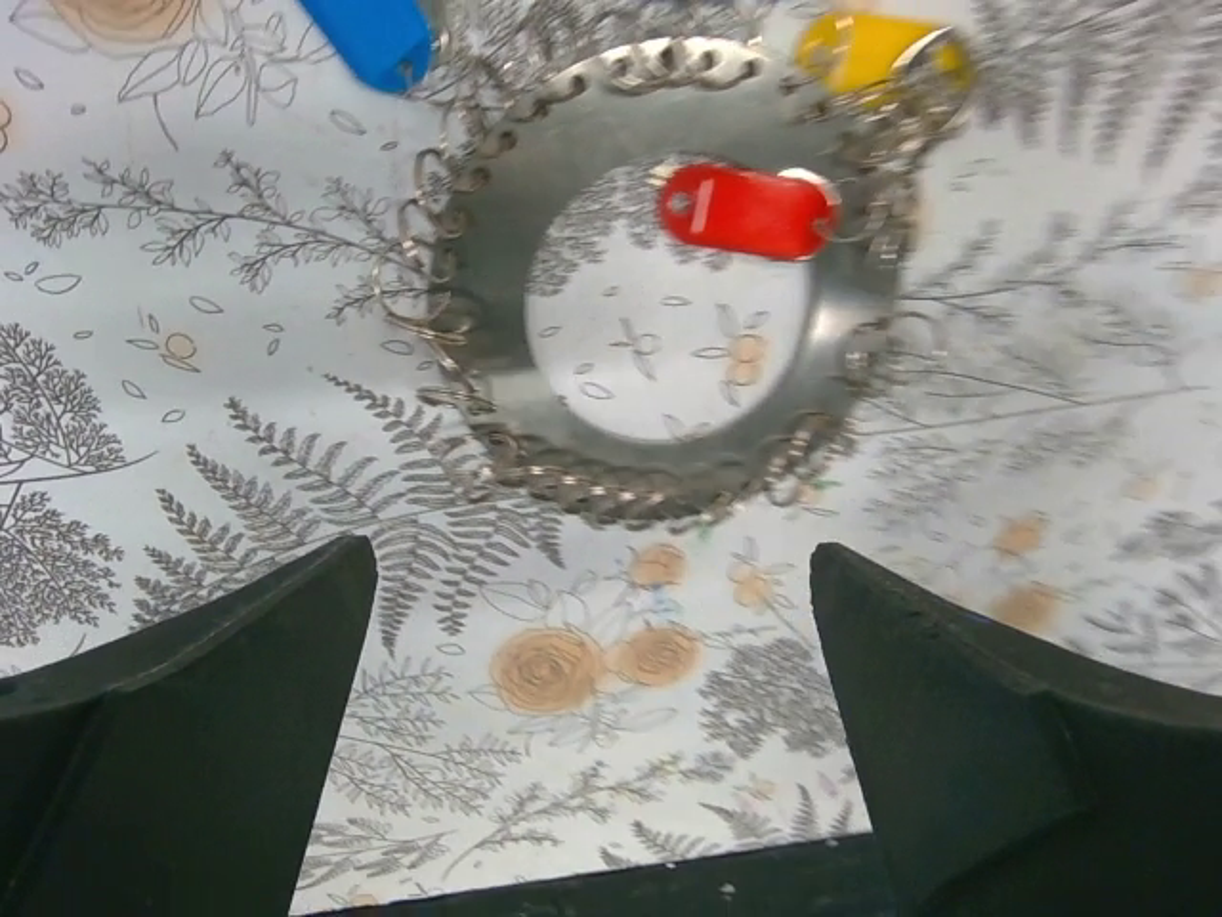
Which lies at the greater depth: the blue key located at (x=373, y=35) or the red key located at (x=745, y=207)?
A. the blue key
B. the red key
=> B
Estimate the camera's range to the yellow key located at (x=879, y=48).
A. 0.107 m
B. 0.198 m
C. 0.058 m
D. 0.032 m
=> B
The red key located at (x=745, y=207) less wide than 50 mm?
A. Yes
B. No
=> A
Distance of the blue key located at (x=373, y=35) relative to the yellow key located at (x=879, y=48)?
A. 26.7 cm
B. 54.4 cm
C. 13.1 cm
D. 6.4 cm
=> C
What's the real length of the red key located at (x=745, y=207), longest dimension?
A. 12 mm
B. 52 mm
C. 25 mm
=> B
